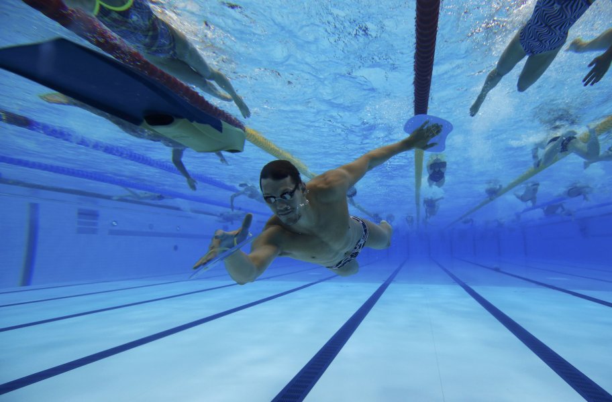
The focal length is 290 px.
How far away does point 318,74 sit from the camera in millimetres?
6074

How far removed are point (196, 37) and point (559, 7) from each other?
5022 millimetres

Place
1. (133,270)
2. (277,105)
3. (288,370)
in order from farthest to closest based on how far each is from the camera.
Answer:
(133,270), (277,105), (288,370)

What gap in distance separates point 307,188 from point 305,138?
6.65 m

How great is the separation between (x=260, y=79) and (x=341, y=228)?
442cm

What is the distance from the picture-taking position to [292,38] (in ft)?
16.7

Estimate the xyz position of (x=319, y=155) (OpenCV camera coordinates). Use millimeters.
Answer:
(527, -1736, 11227)

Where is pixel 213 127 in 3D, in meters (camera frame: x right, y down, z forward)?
(-0.96, -0.76, 3.03)

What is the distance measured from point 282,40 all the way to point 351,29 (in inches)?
47.2

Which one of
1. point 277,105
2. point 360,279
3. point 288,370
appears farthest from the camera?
point 360,279

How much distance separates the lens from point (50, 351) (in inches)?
147

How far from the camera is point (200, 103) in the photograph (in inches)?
182

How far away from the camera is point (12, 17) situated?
464 centimetres

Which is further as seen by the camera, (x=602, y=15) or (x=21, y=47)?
(x=602, y=15)

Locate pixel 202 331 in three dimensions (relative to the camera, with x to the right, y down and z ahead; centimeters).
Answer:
(-155, 197, 440)

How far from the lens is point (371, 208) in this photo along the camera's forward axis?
2286 centimetres

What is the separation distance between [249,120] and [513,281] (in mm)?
9994

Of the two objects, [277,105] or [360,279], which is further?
[360,279]

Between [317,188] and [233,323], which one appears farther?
[233,323]

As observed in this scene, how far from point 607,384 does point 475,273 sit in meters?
10.9

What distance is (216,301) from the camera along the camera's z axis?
6977 millimetres

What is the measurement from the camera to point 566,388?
255 centimetres

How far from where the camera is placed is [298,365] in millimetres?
3121
